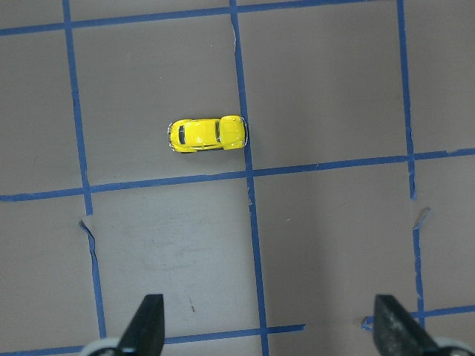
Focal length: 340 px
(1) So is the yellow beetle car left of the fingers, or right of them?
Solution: left
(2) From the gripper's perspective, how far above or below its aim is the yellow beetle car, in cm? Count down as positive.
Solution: -8.4
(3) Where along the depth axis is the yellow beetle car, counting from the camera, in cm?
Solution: 46.2
